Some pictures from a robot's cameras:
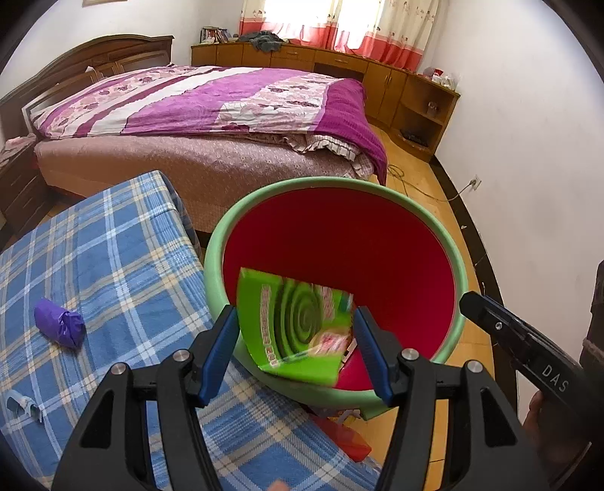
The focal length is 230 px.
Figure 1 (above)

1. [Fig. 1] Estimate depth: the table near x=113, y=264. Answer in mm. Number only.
180
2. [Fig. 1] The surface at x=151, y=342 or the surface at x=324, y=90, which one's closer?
surface at x=151, y=342
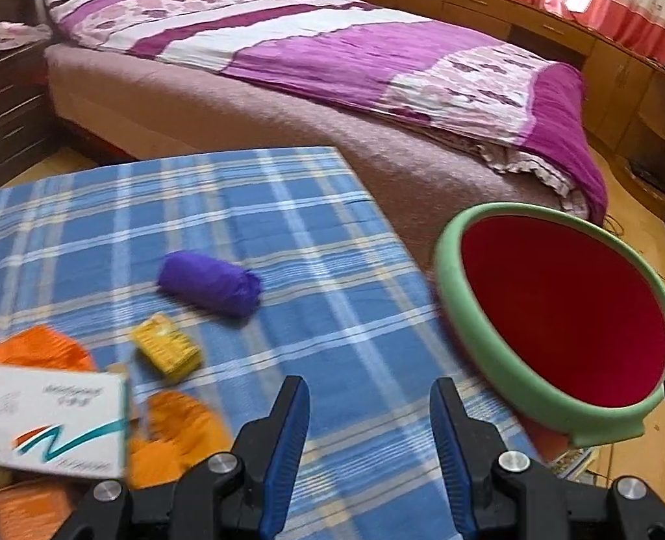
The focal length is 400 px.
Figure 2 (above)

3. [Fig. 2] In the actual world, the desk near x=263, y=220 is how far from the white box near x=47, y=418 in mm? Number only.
244
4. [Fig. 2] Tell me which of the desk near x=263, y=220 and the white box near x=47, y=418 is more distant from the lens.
desk
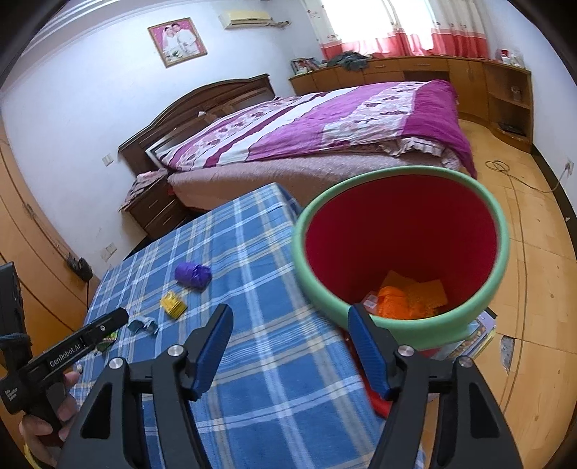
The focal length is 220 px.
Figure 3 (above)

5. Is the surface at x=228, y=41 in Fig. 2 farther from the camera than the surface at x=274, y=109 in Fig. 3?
nope
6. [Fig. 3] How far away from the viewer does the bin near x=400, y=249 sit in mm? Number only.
366
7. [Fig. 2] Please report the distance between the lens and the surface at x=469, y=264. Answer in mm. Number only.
379
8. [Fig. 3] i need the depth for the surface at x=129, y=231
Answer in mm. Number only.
1662
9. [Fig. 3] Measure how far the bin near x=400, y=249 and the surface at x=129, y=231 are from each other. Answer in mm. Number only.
2137
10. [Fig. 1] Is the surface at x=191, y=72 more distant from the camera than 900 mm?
yep
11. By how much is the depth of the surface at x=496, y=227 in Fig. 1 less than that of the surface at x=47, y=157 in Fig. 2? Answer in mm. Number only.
414
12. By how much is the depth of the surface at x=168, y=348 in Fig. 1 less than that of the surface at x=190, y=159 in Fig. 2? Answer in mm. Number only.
259
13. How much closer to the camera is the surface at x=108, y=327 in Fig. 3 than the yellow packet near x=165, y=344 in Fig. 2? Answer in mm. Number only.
77
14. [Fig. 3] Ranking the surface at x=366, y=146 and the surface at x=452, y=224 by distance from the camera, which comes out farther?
surface at x=366, y=146
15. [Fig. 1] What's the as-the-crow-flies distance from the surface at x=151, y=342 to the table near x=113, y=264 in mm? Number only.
99
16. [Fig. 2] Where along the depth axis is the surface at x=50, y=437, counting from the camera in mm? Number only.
132
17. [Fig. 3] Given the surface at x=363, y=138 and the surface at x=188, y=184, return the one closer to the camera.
surface at x=363, y=138
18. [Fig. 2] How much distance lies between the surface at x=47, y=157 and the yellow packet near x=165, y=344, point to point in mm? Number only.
1693
